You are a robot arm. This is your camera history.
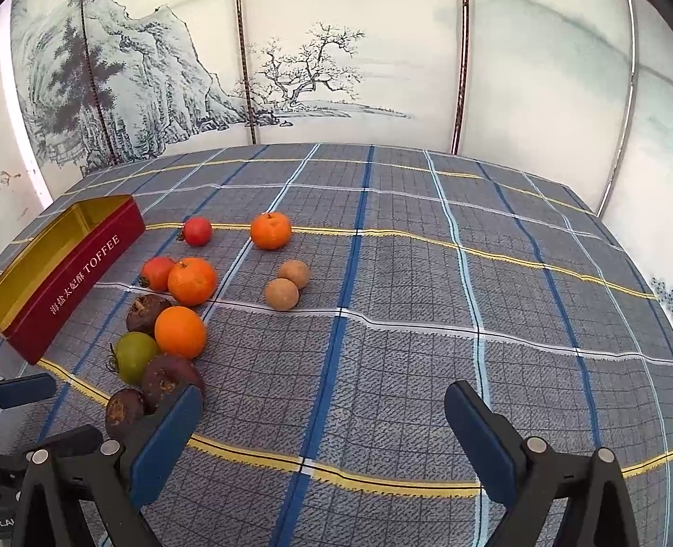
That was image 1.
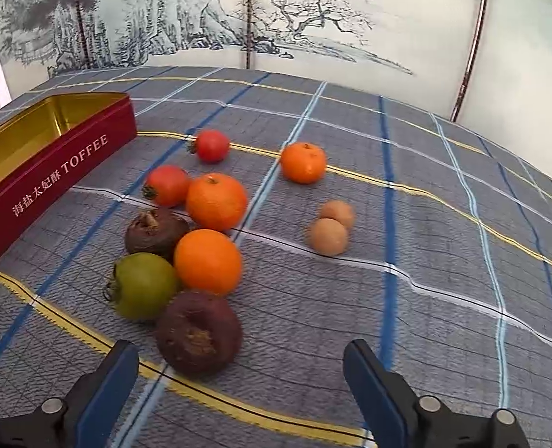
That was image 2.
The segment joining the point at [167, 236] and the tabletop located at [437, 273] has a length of 18.6 cm.
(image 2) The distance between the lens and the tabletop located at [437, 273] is 19.4 cm.
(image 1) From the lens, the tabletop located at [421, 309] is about 21.4 cm away.
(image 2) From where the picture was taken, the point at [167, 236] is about 16.4 cm away.
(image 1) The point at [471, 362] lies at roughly 17.9 cm from the camera.
